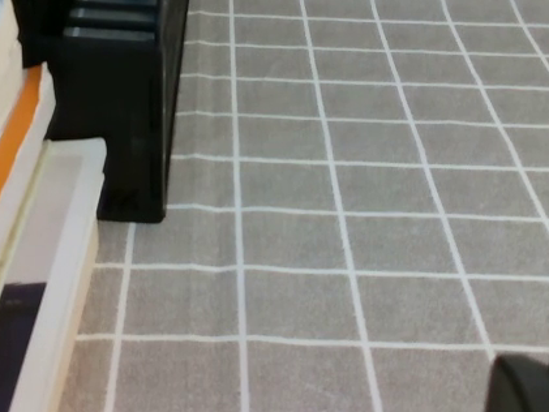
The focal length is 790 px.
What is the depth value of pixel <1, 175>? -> 9.8 in.
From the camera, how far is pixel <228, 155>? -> 15.8 in.
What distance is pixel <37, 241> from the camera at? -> 11.0 in.
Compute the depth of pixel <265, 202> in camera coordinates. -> 14.8 in.
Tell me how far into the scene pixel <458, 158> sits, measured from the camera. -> 16.5 in.
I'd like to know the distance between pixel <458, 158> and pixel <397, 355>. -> 5.6 in.
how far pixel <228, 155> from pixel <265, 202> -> 1.6 in.
